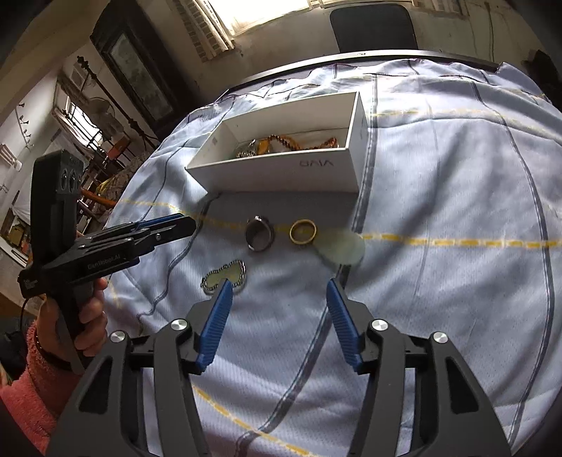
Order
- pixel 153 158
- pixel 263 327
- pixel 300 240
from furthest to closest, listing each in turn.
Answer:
pixel 153 158 > pixel 300 240 > pixel 263 327

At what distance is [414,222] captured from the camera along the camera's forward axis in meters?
0.131

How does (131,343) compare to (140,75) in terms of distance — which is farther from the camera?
(140,75)

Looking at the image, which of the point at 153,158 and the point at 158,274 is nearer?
the point at 158,274

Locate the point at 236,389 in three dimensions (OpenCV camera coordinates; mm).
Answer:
(-28, 108, 116)

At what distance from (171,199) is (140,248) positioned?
0.169 m

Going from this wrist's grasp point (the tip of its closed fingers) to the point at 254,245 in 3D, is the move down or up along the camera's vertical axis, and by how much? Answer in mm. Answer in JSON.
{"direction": "up", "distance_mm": 24}

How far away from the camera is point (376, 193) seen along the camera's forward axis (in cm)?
15.7

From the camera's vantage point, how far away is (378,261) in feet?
0.429

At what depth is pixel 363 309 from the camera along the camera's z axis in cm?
8.9

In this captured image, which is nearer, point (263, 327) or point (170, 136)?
point (263, 327)

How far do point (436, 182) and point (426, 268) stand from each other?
0.236ft

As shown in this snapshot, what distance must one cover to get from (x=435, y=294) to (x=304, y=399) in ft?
0.328

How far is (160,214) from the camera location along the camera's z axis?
275mm

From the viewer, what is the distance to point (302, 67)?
1.407 feet

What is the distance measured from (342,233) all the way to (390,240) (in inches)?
1.39

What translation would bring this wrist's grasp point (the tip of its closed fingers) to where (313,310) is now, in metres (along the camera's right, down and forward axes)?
(0.022, 0.015, 0.003)

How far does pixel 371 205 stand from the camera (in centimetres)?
15.4

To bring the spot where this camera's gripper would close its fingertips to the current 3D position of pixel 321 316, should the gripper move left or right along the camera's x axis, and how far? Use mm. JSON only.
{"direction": "right", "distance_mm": 26}

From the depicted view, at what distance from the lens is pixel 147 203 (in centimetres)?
33.3

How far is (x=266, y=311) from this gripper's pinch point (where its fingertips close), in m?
0.028

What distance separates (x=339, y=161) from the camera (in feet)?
0.466

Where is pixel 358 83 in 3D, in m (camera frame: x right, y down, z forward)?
(0.134, -0.247, 0.283)

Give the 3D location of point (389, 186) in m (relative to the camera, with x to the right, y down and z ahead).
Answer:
(0.088, -0.035, 0.154)

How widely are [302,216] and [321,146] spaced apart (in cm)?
8.2

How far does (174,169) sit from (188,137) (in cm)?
18.2

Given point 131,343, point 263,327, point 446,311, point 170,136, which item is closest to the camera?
point 131,343
